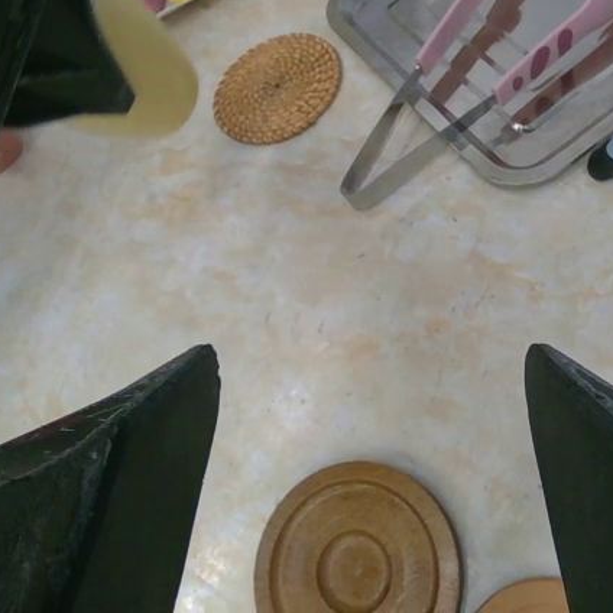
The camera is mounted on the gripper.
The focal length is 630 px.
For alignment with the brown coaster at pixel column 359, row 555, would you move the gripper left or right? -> left
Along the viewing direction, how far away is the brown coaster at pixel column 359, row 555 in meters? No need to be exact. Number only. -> 0.32
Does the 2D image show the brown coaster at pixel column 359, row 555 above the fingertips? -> no
